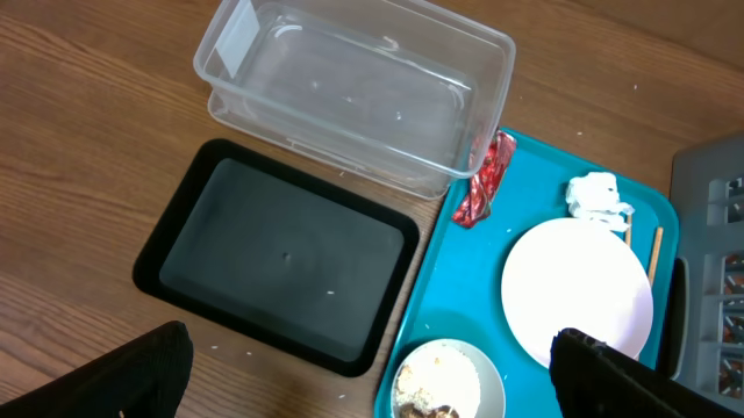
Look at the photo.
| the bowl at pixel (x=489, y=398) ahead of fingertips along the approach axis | 204 millimetres |
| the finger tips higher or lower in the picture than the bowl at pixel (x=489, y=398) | Higher |
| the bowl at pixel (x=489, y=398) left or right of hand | Right |
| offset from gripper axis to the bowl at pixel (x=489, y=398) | 127 millimetres to the right, 289 millimetres down |
